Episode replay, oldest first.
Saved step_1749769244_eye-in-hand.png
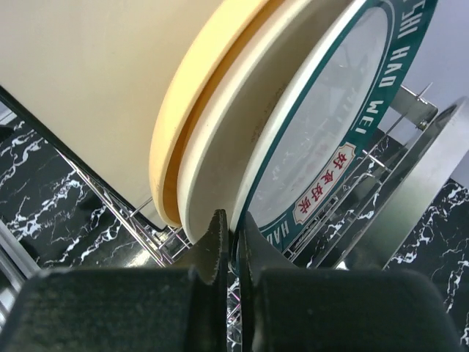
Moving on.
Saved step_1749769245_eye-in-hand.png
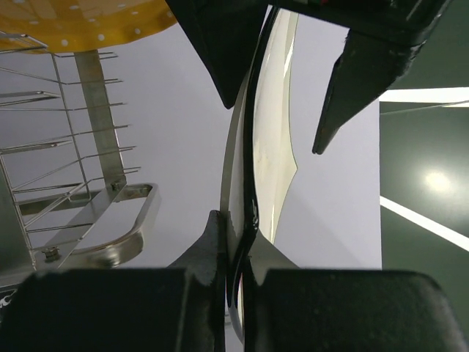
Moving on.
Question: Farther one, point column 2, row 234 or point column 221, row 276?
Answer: point column 2, row 234

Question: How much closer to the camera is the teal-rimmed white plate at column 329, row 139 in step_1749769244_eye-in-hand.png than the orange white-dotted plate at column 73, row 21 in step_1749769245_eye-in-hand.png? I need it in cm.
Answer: 6 cm

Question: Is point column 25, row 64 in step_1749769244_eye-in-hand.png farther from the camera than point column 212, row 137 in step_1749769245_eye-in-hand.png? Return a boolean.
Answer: false

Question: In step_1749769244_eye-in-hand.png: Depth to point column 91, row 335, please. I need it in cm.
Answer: 3 cm

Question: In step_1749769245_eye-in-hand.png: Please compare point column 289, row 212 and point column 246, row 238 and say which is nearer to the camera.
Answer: point column 246, row 238

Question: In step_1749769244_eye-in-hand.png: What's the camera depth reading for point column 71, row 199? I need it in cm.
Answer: 60 cm

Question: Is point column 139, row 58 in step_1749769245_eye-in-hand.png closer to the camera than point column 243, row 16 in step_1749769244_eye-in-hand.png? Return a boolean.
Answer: false

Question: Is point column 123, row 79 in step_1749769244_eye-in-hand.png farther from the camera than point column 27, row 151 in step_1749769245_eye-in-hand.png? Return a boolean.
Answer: false

